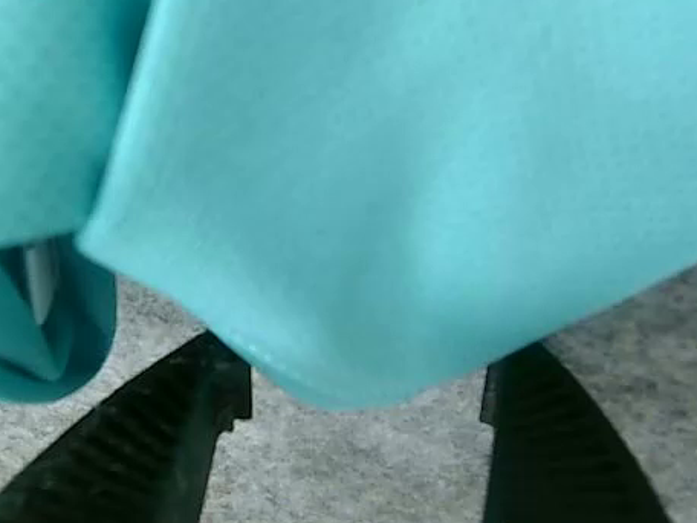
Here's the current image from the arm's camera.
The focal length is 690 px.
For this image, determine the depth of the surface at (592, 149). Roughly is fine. about 0.08 m
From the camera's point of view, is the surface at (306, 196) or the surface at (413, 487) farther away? the surface at (413, 487)
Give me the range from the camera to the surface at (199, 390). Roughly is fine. about 0.11 m
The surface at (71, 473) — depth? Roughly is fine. about 0.09 m
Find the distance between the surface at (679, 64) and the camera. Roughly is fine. about 0.08 m
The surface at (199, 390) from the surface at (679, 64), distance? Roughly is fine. about 0.08 m
